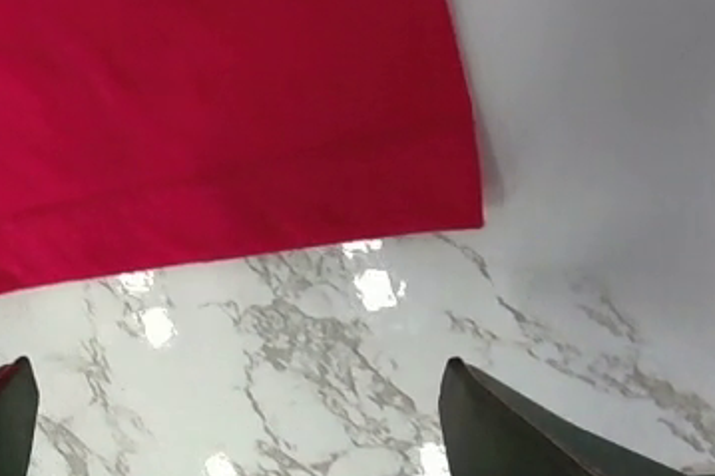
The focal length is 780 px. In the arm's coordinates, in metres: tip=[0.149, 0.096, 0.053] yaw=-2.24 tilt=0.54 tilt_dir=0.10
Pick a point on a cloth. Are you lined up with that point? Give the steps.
Cloth: at (104, 32)
Spot straight below the gripper: (307, 280)
Error right in the picture ≈ -0.048 m
Error up in the picture ≈ 0.054 m
Picture right, in the arm's axes = (cos(yaw), sin(yaw)) = (cos(-2.24), sin(-2.24)) = (-0.620, -0.784)
Picture up, in the arm's axes = (-sin(yaw), cos(yaw)) = (0.784, -0.620)
Move = error right × picture right + error up × picture up = -0.048 × (-0.620, -0.784) + 0.054 × (0.784, -0.620) = (0.072, 0.004) m
Goal = tip + move = (0.149, 0.096) + (0.072, 0.004) = (0.221, 0.100) m
Length of the move = √(0.072² + 0.004²) = 0.072 m
Lined up (within 0.02 m)? 0.072 ≥ 0.02, so no
